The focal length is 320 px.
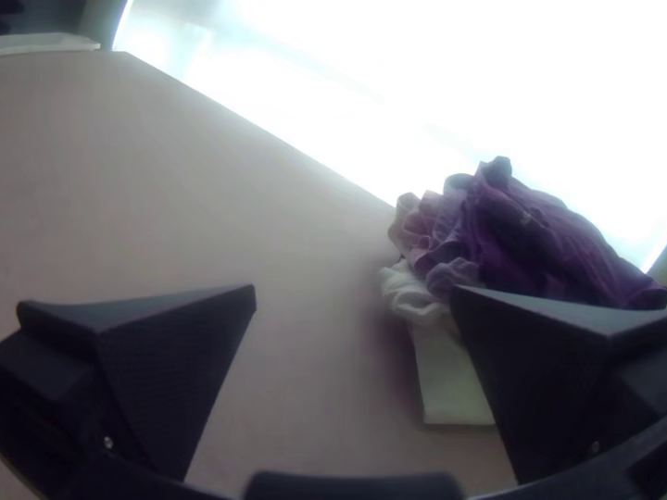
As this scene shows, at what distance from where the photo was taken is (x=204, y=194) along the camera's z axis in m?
0.336

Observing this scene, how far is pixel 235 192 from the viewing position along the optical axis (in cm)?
36.9

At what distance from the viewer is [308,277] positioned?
1.014ft

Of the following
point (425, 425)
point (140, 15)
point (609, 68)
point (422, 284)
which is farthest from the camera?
point (140, 15)

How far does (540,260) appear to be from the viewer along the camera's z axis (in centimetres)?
23.9

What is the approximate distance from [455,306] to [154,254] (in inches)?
9.20

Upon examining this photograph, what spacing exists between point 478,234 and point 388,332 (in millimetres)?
122

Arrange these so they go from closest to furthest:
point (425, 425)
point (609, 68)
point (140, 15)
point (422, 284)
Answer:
point (425, 425)
point (422, 284)
point (609, 68)
point (140, 15)

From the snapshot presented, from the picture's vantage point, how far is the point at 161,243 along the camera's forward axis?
250 millimetres

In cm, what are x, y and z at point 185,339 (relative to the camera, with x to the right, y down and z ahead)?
(-3.5, 2.2, 6.8)

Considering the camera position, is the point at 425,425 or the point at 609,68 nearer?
the point at 425,425

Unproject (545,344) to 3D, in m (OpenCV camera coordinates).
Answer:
(0.045, 0.022, 0.056)

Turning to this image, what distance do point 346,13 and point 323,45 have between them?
9.4 cm

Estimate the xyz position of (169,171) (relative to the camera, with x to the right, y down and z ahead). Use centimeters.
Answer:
(-19.8, -8.8, 33.8)

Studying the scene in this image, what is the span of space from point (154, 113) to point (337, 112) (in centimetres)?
39.0

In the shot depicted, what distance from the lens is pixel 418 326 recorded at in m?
0.256

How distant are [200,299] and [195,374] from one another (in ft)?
0.065

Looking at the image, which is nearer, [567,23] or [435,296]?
[435,296]

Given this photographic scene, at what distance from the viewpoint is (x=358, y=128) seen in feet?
2.137

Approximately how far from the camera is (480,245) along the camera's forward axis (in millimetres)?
234

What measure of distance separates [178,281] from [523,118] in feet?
2.116

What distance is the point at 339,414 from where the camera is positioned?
201 millimetres
